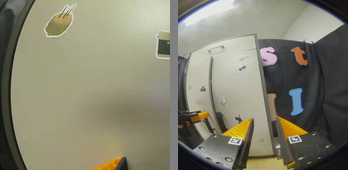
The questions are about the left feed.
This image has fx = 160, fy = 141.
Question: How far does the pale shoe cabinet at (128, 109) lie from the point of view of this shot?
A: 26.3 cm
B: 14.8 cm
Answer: B

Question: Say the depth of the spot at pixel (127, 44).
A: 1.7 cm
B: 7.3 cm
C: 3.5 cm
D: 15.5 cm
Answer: D

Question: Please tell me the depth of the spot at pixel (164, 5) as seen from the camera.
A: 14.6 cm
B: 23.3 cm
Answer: A

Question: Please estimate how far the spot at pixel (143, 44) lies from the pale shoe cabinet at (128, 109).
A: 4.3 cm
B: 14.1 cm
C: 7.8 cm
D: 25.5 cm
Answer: C

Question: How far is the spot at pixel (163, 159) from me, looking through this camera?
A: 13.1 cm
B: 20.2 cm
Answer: A

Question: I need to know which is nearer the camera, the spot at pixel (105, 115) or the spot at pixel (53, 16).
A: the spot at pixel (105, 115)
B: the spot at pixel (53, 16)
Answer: A

